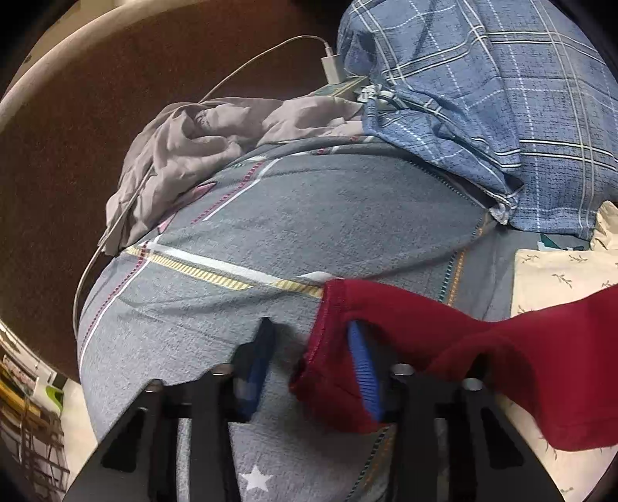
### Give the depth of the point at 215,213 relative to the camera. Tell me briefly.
I'd estimate 176 millimeters.

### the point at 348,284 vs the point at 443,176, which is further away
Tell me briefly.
Looks like the point at 443,176.

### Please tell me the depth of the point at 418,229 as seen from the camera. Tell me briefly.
Close to 160 millimeters.

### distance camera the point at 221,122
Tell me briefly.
211 millimeters from the camera.

